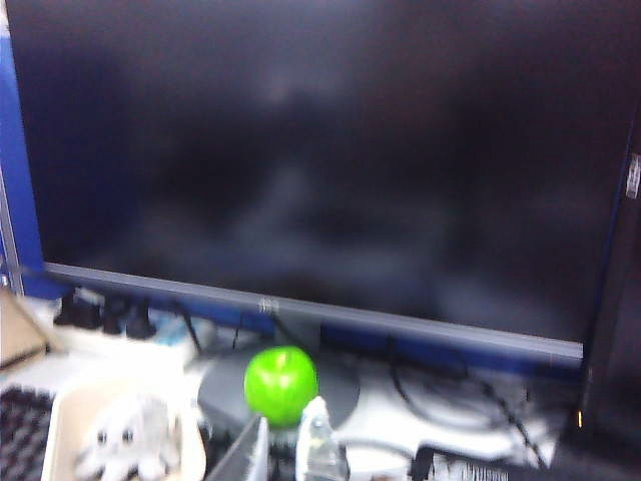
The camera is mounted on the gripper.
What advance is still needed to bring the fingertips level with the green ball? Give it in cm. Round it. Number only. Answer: 26
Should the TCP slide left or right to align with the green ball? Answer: left
